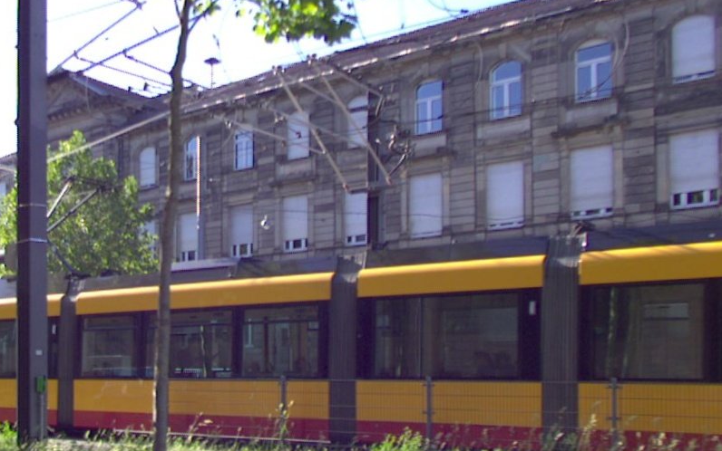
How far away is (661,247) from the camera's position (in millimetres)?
12750

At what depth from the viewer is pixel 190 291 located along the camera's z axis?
1645 centimetres

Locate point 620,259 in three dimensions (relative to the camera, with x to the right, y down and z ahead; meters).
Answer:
(3.38, 0.50, 13.02)

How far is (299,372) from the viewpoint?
49.3 ft

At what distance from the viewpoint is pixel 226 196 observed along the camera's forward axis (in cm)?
4725

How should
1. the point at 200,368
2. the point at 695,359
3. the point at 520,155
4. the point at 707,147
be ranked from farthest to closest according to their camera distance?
the point at 520,155
the point at 707,147
the point at 200,368
the point at 695,359

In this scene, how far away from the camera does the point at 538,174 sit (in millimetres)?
38691

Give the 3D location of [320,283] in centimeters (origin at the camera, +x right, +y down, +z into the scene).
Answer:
(-69, 92, 1513)

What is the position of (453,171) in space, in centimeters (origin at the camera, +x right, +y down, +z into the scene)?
(378, -214, 4067)

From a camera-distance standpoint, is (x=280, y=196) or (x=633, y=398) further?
(x=280, y=196)

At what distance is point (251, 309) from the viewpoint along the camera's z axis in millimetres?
18527

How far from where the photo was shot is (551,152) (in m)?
38.5

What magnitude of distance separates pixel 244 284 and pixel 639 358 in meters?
6.54

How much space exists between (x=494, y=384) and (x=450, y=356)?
3017 millimetres

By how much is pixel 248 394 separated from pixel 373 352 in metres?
2.47

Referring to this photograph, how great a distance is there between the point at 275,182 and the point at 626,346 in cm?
3377

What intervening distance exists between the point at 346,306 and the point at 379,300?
58 cm

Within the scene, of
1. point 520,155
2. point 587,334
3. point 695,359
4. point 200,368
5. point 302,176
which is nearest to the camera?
point 695,359

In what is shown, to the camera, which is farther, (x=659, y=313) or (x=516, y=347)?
(x=516, y=347)

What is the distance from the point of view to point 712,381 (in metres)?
12.2

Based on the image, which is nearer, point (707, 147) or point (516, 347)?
point (516, 347)

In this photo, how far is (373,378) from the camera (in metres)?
14.4

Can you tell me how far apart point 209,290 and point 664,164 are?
80.7 feet
